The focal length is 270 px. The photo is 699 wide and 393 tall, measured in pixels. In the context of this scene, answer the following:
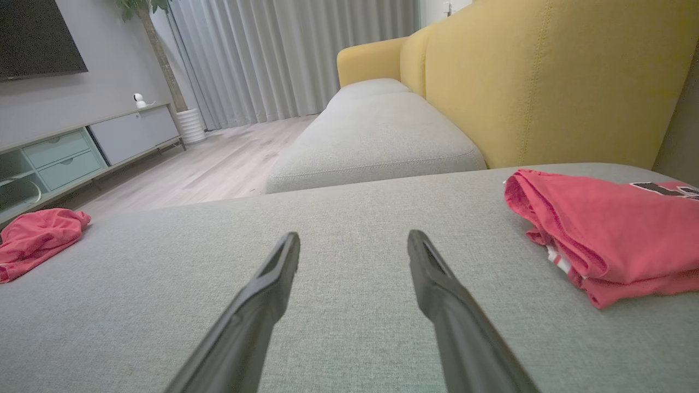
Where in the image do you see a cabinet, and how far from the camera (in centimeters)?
(82, 147), 185.9 centimeters

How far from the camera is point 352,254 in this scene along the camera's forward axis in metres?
0.271

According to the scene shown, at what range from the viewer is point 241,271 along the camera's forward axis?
27.5 cm

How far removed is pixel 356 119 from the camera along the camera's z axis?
95.1cm

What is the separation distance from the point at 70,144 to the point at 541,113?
2.649 meters

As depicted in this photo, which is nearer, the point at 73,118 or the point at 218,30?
the point at 73,118

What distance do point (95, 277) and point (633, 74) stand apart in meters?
0.886

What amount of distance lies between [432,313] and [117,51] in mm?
3680

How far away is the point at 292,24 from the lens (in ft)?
10.332

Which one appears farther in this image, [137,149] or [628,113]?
[137,149]

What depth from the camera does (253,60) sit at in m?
3.353

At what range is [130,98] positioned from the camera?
8.491ft

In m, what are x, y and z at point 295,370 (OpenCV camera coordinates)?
(-0.037, 0.104, 0.182)

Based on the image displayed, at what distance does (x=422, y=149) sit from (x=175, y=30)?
402.1 centimetres

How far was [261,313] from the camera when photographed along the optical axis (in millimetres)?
74

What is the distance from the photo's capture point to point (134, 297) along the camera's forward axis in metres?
0.270

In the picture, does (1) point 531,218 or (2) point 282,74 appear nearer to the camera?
(1) point 531,218

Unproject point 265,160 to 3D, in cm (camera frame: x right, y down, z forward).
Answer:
(-64.1, -44.2, 203.9)
